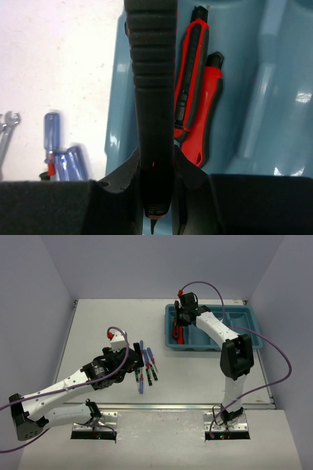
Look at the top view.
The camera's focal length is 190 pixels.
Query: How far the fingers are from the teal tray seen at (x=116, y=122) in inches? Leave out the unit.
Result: 2.3
